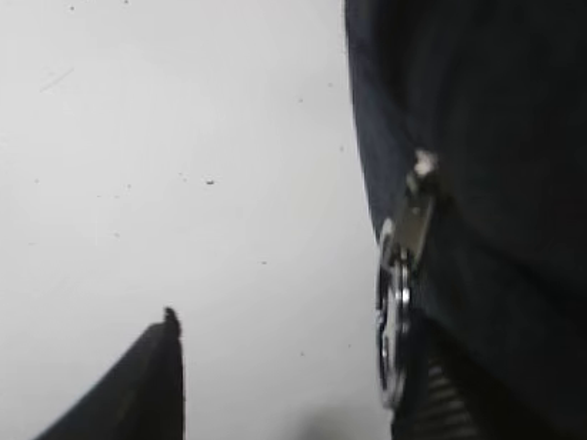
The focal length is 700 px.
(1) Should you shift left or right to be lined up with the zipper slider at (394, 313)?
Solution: That's right.
